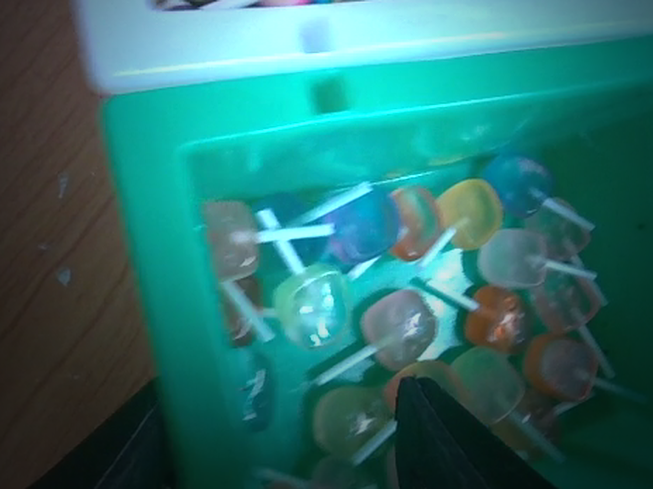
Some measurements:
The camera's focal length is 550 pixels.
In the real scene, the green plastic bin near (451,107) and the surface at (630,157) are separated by 10.6 cm, point to point.
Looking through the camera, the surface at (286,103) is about 8.9 cm away.
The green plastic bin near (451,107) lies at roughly 10.2 cm from the camera.
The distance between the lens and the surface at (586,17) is 11.2 cm.
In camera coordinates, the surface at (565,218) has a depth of 19.3 cm.
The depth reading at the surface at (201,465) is 8.1 cm.
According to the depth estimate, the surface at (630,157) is 17.8 cm from the camera.
